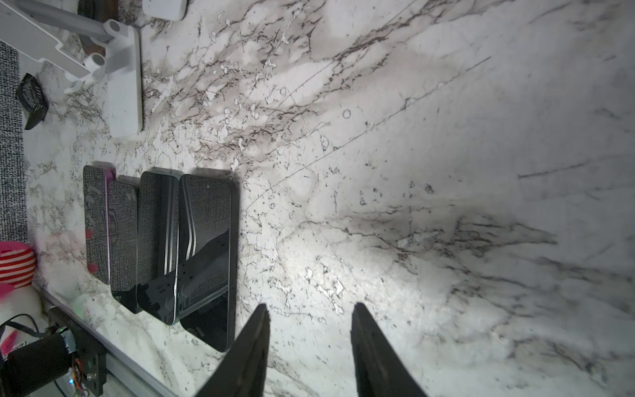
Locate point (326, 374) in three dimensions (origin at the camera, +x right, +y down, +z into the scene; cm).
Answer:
(1.4, 12.4, 16.0)

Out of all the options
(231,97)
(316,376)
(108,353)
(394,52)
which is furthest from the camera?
(108,353)

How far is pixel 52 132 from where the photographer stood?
38.5 centimetres

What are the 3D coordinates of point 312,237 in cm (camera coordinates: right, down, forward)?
(0.3, 3.1, 16.0)

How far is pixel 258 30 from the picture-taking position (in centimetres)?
17.3

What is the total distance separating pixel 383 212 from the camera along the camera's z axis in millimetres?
136

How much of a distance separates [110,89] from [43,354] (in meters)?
0.382

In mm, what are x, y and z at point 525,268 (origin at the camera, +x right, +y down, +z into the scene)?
(105, 35, 107)

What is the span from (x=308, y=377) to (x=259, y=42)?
243mm

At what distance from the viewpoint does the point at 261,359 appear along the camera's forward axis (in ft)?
0.269

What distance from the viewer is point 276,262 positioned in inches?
6.94

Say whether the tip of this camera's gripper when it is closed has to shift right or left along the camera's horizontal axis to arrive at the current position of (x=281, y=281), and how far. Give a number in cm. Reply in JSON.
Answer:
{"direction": "left", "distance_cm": 2.0}

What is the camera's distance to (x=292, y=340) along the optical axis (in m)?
0.172

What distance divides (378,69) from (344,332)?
0.529 ft

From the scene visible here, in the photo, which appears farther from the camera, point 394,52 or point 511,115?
point 394,52

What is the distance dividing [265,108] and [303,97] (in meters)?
0.034

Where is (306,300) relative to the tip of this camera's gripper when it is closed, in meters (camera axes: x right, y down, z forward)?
(0.000, 0.026, 0.070)

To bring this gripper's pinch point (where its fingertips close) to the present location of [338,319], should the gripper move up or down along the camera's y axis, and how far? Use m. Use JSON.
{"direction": "down", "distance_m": 0.033}

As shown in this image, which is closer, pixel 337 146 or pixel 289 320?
pixel 337 146

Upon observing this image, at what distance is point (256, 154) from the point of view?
18.0 cm

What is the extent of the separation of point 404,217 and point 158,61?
27.7cm

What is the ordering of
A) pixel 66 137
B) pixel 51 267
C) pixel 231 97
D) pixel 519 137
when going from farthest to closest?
pixel 51 267 > pixel 66 137 > pixel 231 97 > pixel 519 137

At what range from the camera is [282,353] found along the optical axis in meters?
0.177

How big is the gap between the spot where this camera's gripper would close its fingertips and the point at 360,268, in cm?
6.2

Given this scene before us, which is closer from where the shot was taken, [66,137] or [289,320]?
[289,320]

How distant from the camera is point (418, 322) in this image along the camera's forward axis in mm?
130

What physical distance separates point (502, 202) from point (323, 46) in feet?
0.443
